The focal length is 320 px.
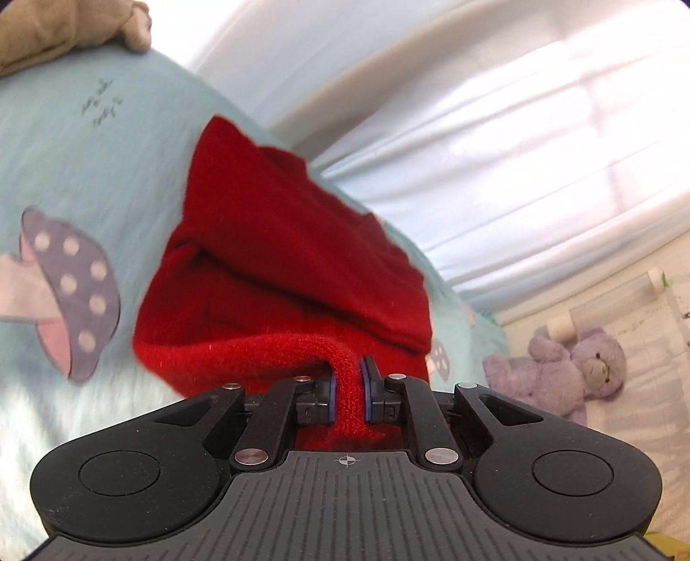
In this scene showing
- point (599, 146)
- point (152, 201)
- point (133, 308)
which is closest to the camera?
point (133, 308)

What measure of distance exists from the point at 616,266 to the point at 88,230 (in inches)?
46.98

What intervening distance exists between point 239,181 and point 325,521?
35.1cm

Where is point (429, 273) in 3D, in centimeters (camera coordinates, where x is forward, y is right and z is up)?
(71.5, 18.0, 3.1)

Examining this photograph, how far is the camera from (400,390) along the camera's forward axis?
0.10 m

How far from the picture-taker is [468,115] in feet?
1.54

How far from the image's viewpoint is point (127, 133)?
0.27m

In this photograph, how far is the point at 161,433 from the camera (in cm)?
6.3

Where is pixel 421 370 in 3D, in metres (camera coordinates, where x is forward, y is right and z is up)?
(0.504, 0.116, -0.132)

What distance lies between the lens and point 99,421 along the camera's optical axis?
171mm

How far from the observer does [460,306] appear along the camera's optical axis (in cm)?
76.7

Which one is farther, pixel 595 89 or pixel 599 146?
pixel 599 146

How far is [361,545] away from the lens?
1.54 inches

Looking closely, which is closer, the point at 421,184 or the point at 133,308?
the point at 133,308

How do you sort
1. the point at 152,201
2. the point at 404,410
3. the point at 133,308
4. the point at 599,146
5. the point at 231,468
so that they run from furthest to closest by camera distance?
the point at 599,146 > the point at 152,201 > the point at 133,308 > the point at 404,410 > the point at 231,468

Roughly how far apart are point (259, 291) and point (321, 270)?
9.0cm

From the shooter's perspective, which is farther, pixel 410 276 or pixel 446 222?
pixel 446 222

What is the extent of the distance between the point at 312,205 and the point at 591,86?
0.55 m

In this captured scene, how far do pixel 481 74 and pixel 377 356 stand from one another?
0.47m

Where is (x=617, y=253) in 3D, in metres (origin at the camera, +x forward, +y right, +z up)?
(0.739, 0.816, 0.104)

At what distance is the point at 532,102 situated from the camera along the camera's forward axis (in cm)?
43.2

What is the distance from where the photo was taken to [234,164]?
0.34m

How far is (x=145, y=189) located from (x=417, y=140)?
0.44 m
